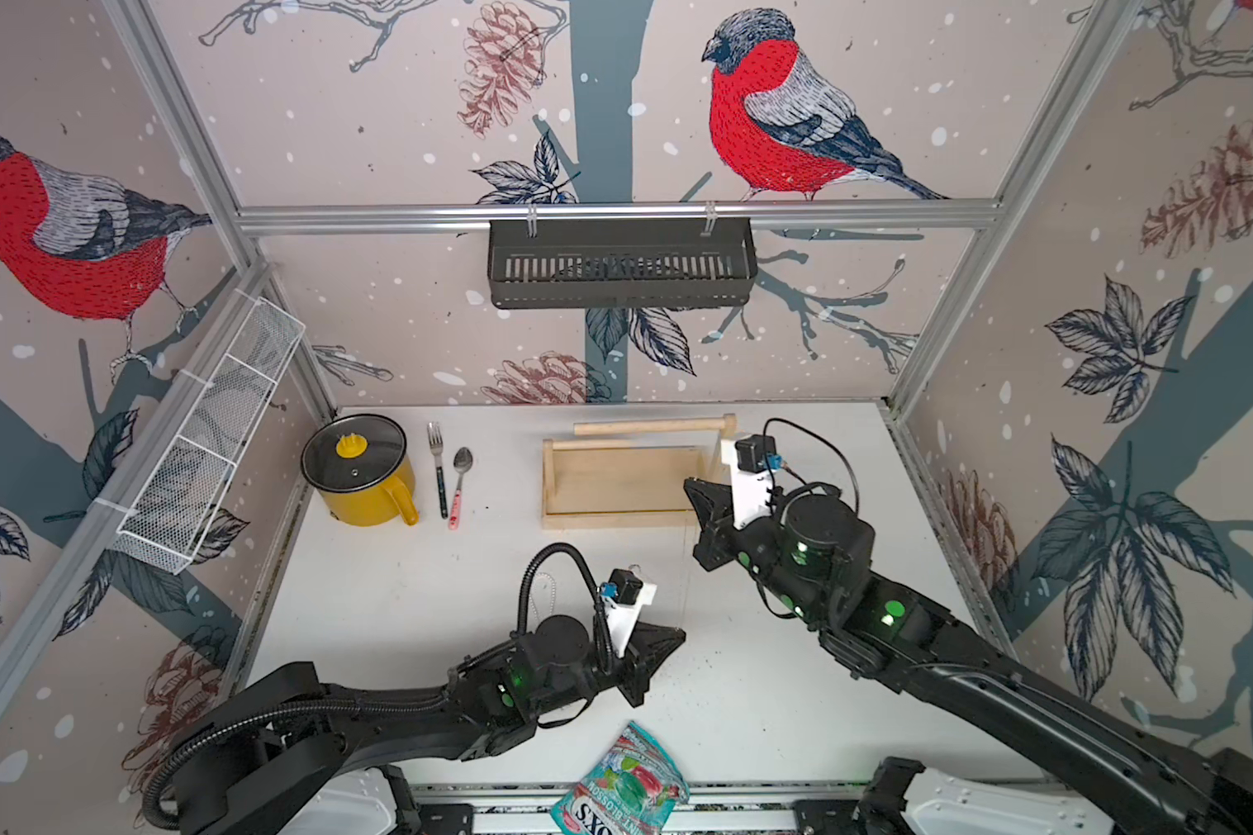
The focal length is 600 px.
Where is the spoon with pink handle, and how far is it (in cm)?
(463, 458), 113.0 cm
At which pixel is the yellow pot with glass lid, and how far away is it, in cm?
(363, 468), 97.6 cm
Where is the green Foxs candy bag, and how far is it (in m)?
(638, 770), 0.761 m
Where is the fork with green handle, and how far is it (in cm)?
(434, 429), 117.8 cm
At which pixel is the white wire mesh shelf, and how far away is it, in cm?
(165, 528), 73.3 cm
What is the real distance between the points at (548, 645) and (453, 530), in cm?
48.5
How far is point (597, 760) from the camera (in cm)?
80.3
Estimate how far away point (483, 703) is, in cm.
62.7
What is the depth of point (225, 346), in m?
0.848
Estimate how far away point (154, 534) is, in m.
0.720
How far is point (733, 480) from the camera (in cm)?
59.4
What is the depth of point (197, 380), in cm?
79.3
